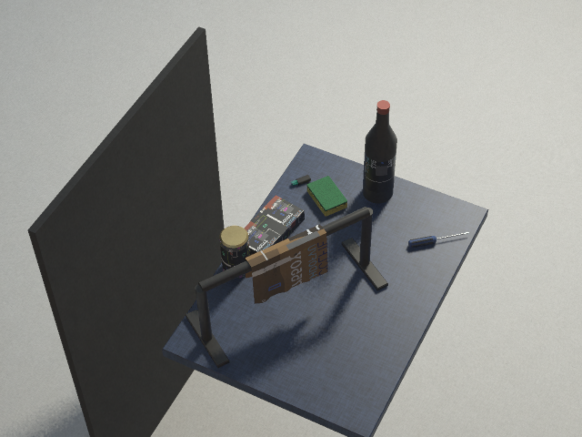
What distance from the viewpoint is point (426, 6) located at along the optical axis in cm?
474.2

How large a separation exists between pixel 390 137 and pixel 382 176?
11.6 cm

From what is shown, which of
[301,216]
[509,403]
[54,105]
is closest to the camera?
[301,216]

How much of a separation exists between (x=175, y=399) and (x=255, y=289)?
1.166m

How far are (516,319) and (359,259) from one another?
1.223 m

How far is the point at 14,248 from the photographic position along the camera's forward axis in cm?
395.6

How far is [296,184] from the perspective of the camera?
2.858 meters

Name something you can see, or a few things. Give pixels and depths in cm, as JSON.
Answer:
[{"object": "screwdriver", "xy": [426, 240], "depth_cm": 272.2}, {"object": "box", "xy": [273, 224], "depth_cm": 273.8}]

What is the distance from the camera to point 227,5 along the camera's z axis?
4.764 metres

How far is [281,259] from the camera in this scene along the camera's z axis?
2475 millimetres

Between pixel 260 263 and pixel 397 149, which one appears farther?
pixel 397 149

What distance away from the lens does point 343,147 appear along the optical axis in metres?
4.239

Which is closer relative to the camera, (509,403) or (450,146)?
(509,403)

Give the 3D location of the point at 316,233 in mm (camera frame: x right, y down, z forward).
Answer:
(54, 33, 2495)

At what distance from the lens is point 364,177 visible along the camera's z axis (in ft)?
9.154

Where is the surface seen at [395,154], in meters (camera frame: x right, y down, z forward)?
(0.246, -0.152, 2.715)

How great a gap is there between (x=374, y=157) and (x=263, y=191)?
1.436 m

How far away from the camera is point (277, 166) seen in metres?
4.183
